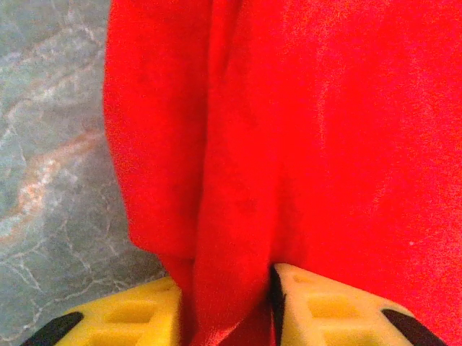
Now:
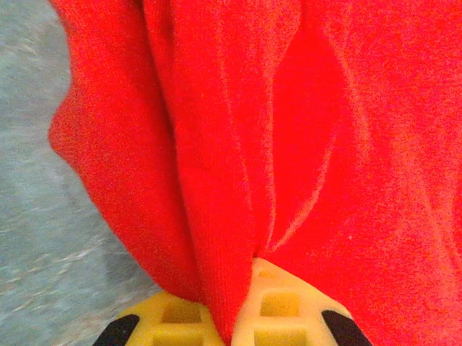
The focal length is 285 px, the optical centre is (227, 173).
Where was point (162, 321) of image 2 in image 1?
on the gripper
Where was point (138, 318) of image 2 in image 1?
on the gripper
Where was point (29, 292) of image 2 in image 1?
out of view
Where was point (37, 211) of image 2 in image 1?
out of view
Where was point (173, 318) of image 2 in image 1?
on the gripper
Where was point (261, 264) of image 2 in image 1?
moved
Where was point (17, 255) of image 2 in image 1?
out of view
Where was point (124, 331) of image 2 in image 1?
on the gripper
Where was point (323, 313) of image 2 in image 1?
on the gripper
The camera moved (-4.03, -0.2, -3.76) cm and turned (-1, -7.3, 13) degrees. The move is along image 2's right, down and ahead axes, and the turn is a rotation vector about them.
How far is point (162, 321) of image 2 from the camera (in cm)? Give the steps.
In image 1: it moves with the camera, so can't triangulate
Estimated depth ≈ 6.2 cm
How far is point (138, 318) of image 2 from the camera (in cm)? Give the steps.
In image 1: it moves with the camera, so can't triangulate
Estimated depth ≈ 6.2 cm
